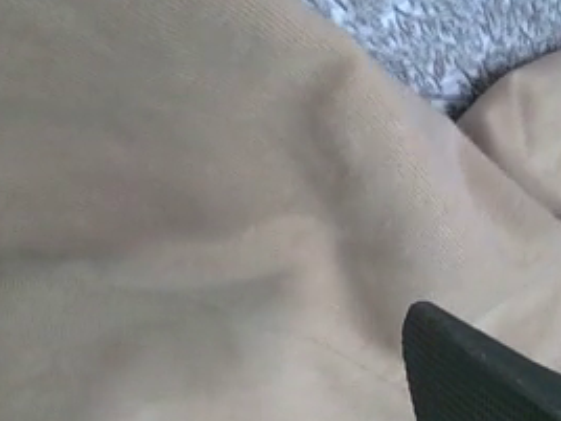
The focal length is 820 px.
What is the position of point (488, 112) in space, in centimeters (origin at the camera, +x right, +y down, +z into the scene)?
(4.5, -2.1, 18.5)

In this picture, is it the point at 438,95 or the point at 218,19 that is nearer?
the point at 218,19

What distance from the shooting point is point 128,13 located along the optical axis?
0.409 ft

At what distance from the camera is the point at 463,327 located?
131 millimetres

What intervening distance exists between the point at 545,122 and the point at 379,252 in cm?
5.0

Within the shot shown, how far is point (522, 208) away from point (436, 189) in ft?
0.097

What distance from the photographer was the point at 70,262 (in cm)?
14.8

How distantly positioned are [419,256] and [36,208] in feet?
0.264

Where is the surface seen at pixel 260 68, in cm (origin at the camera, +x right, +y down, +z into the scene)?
(-0.4, -2.4, 14.1)

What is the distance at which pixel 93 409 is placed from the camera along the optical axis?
0.554 ft

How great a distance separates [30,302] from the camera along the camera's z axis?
0.487ft

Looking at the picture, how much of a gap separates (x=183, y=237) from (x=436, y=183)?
0.051 metres

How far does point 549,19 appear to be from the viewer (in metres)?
0.186

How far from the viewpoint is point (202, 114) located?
143mm

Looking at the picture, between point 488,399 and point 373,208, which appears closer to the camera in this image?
point 488,399

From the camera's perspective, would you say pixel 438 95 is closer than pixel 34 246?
No

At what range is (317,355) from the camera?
194mm

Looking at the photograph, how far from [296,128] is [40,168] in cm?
4.7

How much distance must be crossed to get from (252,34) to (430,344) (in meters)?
0.058

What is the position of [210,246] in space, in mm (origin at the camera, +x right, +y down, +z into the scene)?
(-14, 7, 162)

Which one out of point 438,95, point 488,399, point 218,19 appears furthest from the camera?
point 438,95

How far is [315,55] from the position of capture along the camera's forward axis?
0.144 metres

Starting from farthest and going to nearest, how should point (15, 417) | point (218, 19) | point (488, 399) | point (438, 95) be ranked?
point (438, 95)
point (15, 417)
point (218, 19)
point (488, 399)
